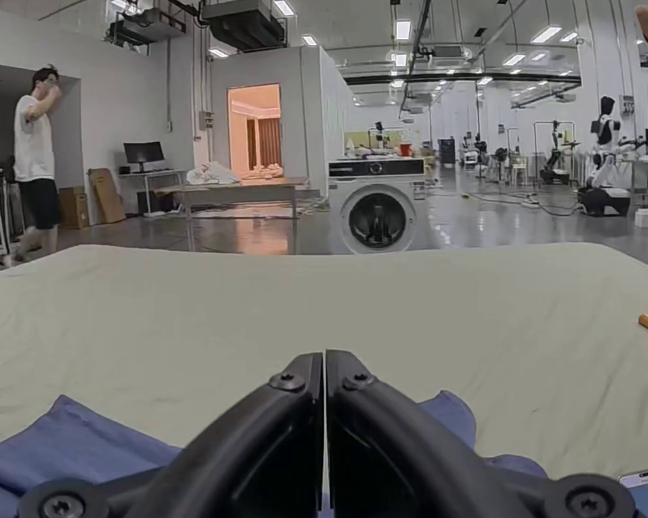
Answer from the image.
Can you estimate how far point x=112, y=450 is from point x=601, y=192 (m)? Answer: 5.20 meters
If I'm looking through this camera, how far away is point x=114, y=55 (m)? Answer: 5.13 meters
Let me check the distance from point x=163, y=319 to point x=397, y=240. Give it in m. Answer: 1.76 meters
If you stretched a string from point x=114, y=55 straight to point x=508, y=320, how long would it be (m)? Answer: 7.00 meters
